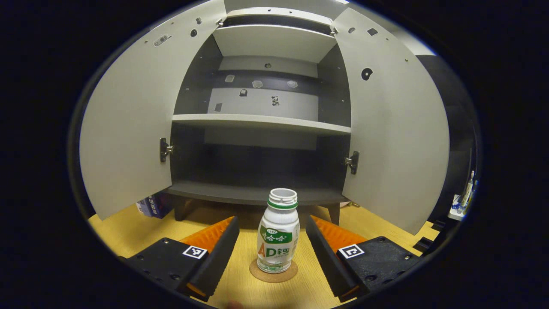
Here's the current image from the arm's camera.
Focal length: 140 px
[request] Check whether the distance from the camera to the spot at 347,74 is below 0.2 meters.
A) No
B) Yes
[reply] A) No
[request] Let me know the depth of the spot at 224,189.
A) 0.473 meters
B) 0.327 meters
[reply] B) 0.327 meters
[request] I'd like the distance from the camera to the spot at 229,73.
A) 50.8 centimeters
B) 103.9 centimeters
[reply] A) 50.8 centimeters
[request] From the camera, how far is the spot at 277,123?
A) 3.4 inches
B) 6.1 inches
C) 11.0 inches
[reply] C) 11.0 inches
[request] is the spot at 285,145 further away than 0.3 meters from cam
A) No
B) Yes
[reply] B) Yes
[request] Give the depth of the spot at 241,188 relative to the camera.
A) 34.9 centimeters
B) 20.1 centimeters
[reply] A) 34.9 centimeters
